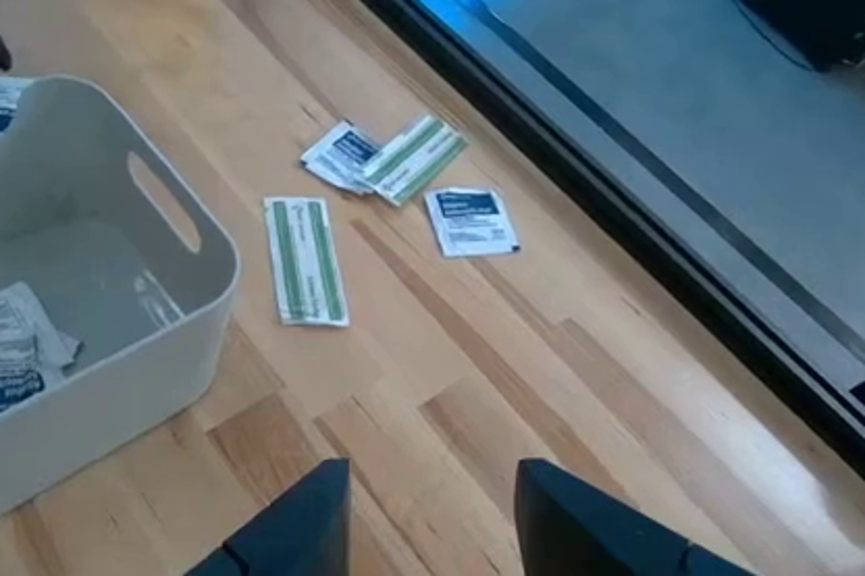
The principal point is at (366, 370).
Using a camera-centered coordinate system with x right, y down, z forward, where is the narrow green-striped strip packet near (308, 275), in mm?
(-37, -50, 359)
